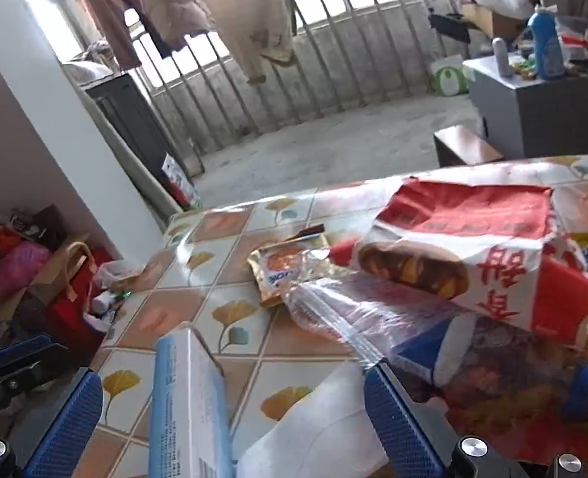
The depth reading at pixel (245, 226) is 49.2 cm.
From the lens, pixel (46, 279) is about 99.2 cm away.
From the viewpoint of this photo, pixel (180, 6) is 143.5 cm away.
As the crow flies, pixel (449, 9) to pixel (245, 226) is 209.2 cm.
